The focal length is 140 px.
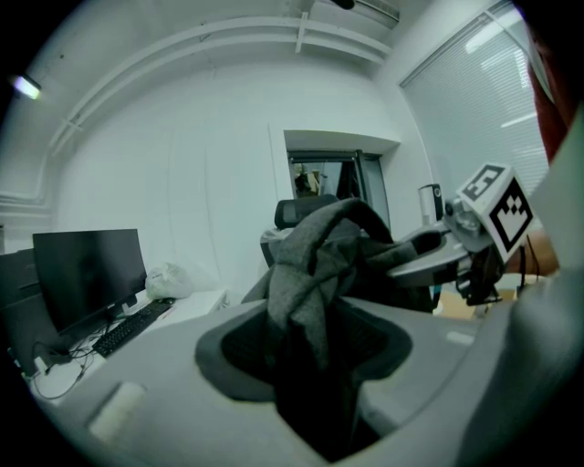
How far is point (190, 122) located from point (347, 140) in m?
1.318

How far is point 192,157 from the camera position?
2.515 ft

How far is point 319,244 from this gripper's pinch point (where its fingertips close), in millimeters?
45

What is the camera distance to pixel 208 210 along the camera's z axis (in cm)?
80.7

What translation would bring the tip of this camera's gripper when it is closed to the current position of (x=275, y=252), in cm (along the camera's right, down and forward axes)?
(-11.4, 4.6, 56.3)

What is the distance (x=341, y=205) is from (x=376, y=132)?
4.636ft

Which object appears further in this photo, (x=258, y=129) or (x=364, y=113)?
(x=364, y=113)

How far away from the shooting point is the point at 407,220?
1.210 meters

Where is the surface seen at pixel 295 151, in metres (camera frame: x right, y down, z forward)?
(-0.012, -0.728, 1.139)

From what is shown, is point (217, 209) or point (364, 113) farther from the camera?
point (364, 113)

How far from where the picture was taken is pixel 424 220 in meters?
0.685

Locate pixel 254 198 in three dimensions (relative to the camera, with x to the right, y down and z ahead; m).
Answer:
(-0.270, -0.218, 0.845)

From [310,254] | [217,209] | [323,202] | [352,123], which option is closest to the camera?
[310,254]

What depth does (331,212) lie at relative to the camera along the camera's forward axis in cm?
11.5

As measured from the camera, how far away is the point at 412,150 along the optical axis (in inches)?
37.18

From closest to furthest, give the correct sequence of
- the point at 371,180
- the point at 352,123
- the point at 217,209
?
the point at 217,209, the point at 352,123, the point at 371,180

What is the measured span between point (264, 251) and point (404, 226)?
145.5 cm

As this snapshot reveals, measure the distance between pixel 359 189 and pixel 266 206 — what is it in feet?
3.174

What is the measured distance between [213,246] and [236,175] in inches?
19.31

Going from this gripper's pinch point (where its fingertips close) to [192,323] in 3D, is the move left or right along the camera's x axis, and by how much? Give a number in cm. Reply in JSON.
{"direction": "left", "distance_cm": 6.6}

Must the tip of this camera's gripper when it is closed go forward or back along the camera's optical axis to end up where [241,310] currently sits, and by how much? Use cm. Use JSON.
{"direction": "back", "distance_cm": 3.0}

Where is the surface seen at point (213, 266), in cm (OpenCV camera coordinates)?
(-55.5, 23.1, 82.2)

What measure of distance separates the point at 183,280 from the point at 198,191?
599 mm

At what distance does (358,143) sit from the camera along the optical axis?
3.605ft

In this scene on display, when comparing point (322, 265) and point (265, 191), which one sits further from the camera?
point (265, 191)

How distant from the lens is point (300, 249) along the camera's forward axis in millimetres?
104

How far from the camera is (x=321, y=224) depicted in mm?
110
